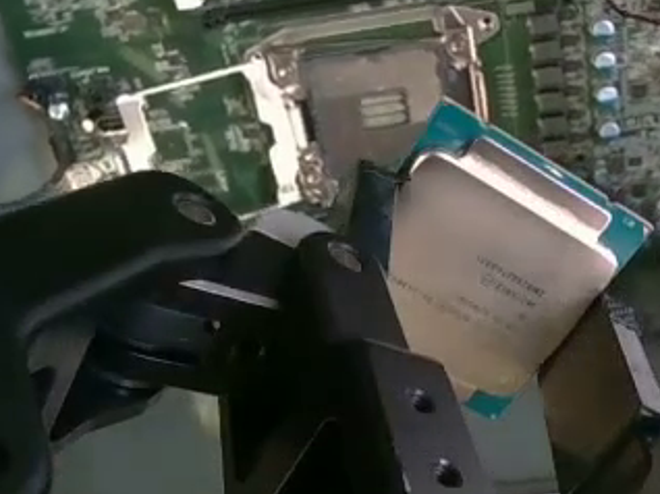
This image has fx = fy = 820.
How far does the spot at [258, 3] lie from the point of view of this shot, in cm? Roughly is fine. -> 33
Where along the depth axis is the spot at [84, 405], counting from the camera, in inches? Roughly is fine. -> 4
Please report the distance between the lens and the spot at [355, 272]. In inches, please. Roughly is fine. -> 4
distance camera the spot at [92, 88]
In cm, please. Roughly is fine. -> 36
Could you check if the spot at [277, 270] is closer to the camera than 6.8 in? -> yes
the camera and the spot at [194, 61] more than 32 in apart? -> no
